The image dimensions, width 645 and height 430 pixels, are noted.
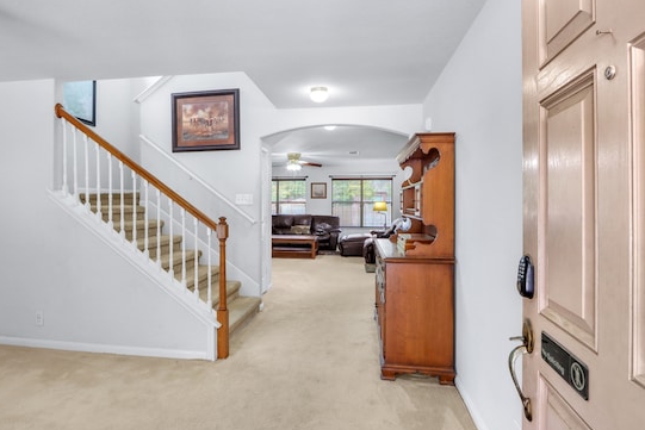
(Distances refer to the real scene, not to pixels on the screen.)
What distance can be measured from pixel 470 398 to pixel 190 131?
392cm

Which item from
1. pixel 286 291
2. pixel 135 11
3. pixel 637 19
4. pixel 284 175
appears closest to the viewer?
pixel 637 19

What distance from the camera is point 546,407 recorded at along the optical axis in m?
0.89

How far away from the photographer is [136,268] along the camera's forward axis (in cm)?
283

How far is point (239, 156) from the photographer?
415 cm

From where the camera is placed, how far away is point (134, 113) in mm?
4670

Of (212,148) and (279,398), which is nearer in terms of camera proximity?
(279,398)

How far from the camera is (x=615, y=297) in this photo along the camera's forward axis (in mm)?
619

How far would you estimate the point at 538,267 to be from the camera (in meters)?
0.90

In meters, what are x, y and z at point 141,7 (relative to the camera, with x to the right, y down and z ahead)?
(-1.00, -1.14, 1.83)

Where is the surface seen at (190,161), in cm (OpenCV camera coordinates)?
(-166, -68, 424)

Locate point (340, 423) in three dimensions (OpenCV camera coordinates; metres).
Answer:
(0.10, 1.21, 2.04)

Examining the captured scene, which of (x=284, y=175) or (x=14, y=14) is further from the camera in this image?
(x=284, y=175)

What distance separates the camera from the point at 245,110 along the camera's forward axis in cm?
411

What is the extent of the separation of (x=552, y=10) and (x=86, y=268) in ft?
11.3

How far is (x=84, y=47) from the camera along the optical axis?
2.29 metres

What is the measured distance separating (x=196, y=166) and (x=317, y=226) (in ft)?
15.4

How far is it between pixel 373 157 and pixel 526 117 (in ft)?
25.8

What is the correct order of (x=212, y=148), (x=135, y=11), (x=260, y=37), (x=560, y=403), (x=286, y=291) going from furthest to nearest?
(x=286, y=291), (x=212, y=148), (x=260, y=37), (x=135, y=11), (x=560, y=403)

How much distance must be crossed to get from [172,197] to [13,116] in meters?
1.67

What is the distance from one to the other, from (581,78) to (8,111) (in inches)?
161

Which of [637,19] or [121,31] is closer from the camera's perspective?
[637,19]

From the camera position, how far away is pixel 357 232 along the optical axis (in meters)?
9.45
